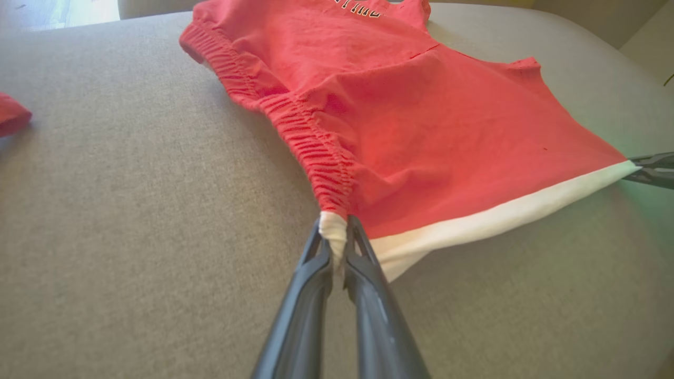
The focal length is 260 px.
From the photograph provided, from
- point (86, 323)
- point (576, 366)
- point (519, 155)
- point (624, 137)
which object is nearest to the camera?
point (86, 323)

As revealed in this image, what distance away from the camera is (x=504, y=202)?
0.16m

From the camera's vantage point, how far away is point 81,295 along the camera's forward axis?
11.5 cm

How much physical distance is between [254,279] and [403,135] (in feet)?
0.42

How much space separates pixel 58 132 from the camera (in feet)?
0.52

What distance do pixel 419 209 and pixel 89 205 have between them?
0.604 ft

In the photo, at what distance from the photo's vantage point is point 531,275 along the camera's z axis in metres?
0.16

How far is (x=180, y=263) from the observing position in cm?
12.9

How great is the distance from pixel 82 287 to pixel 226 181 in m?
0.08

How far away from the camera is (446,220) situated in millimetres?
143

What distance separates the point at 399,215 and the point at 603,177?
0.17 metres

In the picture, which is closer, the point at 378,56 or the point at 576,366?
the point at 576,366

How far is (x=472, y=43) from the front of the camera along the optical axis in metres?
0.32

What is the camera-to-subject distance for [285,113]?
0.437 feet

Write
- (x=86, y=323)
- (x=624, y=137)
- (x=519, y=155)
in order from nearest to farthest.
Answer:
1. (x=86, y=323)
2. (x=519, y=155)
3. (x=624, y=137)

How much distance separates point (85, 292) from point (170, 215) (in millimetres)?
50

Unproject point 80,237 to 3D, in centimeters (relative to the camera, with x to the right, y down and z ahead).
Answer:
(-13.1, 2.8, 12.8)

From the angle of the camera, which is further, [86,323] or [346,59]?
[346,59]

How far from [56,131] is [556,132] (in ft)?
1.23

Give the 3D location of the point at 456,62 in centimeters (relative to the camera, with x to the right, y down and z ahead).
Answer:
(11.3, -11.2, 24.0)

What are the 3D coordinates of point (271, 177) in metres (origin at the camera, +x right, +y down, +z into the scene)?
(-0.040, -0.003, 0.161)

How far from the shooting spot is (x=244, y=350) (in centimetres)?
11.5

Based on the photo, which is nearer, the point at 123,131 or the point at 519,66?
the point at 123,131
